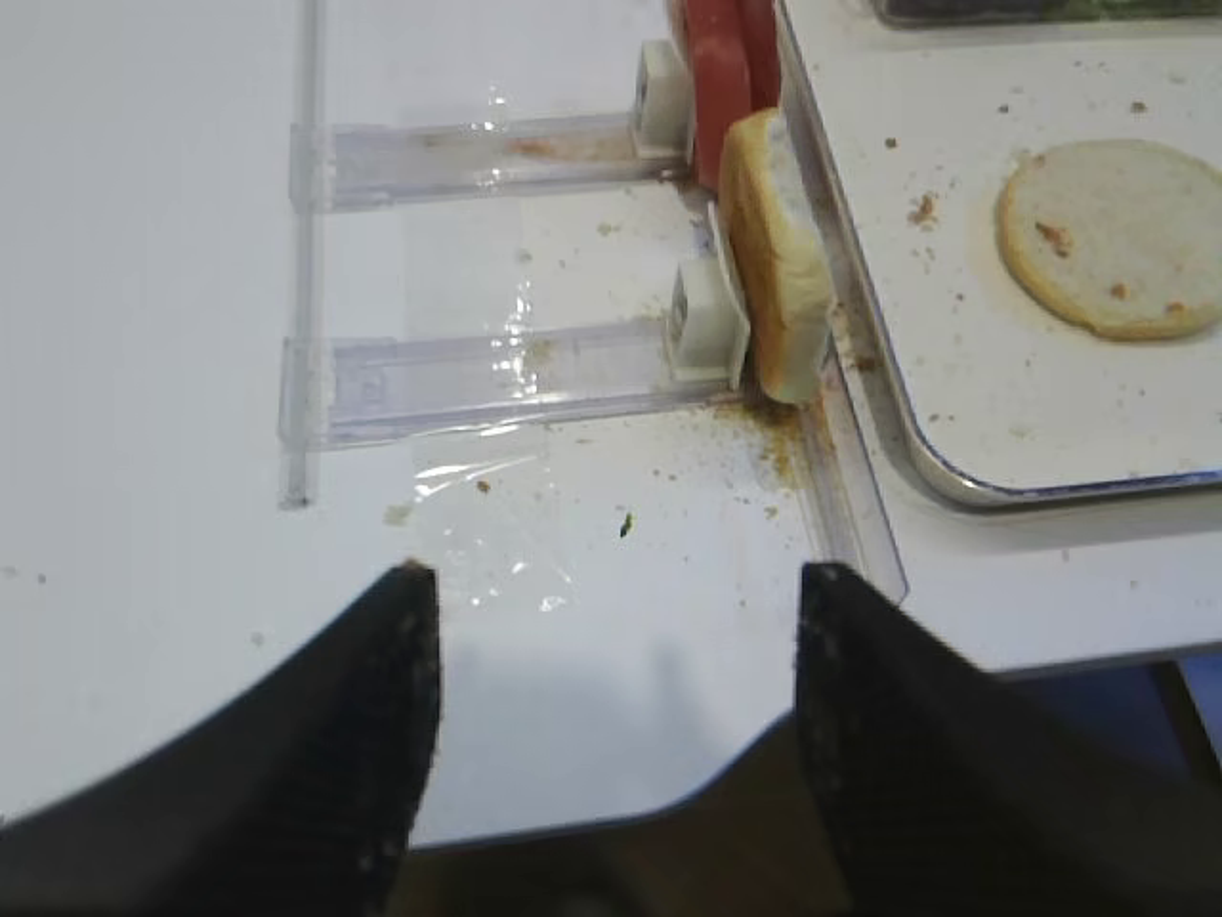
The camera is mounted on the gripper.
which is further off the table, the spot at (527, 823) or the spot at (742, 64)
The spot at (742, 64)
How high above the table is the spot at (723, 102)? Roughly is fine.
6 cm
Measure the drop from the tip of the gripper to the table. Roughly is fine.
16 cm
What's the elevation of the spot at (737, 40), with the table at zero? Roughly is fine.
7 cm
